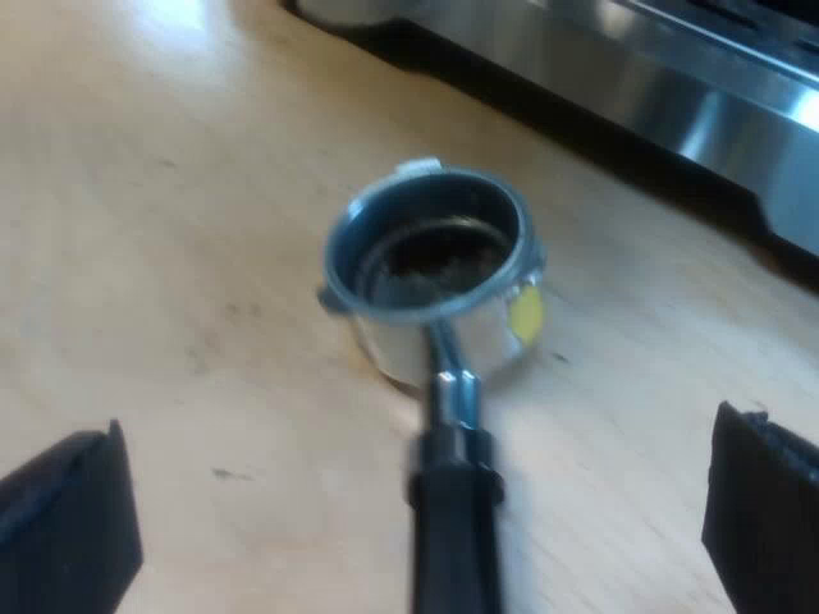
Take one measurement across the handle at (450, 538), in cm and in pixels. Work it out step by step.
Real span ≈ 1.9 cm
Edge pixels: (415, 539), (495, 538)
Apparent span = √((495 - 415)² + (539 - 538)²) = 80 px
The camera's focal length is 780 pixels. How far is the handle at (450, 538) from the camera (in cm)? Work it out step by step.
Distance from the camera = focal length · real span / apparent span = 780 · 1.9 / 80 = 18.5 cm
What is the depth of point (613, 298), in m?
0.253
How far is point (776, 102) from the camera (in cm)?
23.0
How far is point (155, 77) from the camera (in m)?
0.324
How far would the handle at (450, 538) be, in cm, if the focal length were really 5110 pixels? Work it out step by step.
Distance from the camera = focal length · real span / apparent span = 5110 · 1.9 / 80 = 121.4 cm
